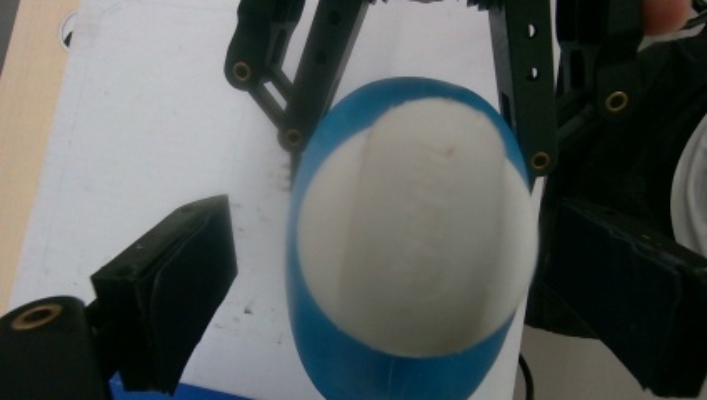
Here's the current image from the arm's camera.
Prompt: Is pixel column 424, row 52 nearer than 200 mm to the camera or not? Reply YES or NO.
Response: NO.

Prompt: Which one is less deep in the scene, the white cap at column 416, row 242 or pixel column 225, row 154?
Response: white cap at column 416, row 242

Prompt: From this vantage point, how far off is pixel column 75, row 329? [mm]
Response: 62

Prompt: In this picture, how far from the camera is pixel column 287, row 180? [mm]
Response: 357

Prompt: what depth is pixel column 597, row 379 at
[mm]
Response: 924

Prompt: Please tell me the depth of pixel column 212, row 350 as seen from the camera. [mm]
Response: 347

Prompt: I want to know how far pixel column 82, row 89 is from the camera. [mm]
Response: 379

